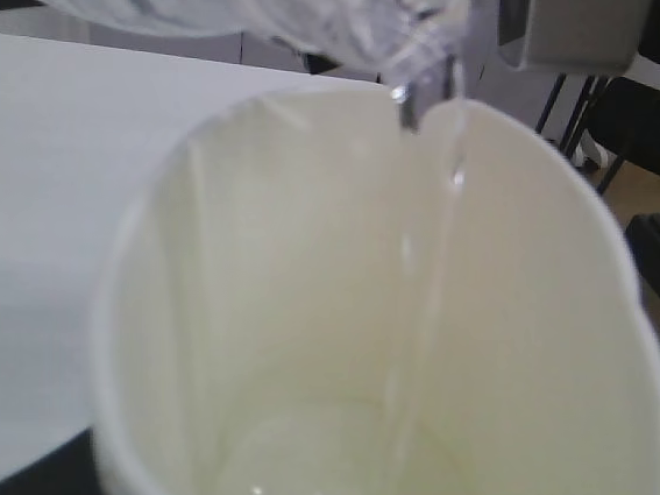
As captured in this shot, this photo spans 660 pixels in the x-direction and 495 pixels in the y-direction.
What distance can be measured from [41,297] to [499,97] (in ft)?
5.821

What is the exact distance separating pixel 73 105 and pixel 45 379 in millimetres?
222

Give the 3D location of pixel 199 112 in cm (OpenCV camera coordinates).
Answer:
(-9.2, -9.6, 40.3)

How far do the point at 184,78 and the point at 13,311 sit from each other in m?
0.251

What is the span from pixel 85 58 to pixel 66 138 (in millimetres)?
119

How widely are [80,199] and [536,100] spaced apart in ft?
5.752

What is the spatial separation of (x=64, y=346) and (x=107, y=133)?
172 mm

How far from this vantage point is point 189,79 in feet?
1.435

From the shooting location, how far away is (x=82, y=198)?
307 millimetres

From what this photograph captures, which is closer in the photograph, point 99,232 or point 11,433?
point 11,433

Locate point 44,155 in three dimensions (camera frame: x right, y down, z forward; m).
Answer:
(-0.163, -0.053, 0.330)

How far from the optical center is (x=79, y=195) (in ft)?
1.011

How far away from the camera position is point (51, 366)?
225 mm

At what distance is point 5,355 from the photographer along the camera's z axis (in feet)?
0.737

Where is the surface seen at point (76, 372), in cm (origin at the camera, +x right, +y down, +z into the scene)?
(-9.7, 4.8, 22.5)

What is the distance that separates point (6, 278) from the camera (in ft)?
0.834

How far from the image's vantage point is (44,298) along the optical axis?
0.820 ft

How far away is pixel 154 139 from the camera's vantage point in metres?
0.366

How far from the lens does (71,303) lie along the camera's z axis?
250 millimetres

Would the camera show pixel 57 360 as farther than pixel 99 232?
No
